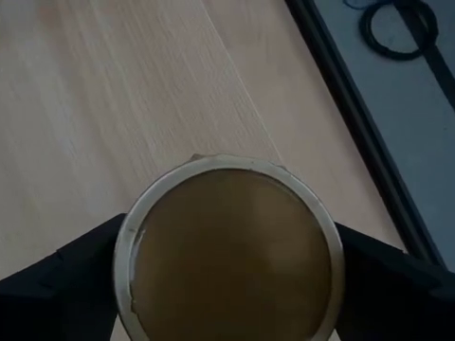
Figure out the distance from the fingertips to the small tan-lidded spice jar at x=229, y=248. about 2.9 centimeters
